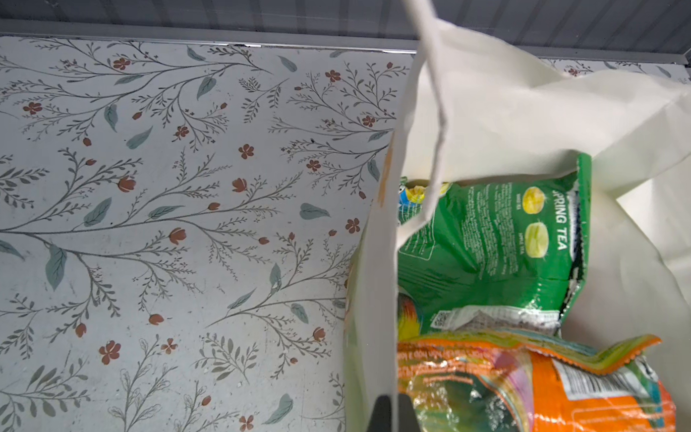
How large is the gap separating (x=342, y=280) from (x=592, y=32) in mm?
556

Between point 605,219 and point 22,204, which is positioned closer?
point 605,219

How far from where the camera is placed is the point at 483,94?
0.422 feet

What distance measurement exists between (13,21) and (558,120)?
0.583m

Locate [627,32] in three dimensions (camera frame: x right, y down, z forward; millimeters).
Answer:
(472, -287, 503)

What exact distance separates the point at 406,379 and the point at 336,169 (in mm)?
289

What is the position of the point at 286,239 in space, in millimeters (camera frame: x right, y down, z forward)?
(-58, 23, 356)

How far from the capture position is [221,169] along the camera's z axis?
1.251ft

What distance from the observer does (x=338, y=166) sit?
0.392 meters

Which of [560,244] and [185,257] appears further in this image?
[185,257]

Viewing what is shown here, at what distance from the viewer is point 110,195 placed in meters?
0.364

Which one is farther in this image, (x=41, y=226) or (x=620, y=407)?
(x=41, y=226)

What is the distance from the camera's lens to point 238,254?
1.141ft

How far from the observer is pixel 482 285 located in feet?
0.553

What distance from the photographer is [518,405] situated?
0.380ft

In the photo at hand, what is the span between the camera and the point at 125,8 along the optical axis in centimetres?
45.5

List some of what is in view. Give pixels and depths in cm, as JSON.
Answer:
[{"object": "green packet", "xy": [491, 240], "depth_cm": 17.2}]

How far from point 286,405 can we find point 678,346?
0.926 ft
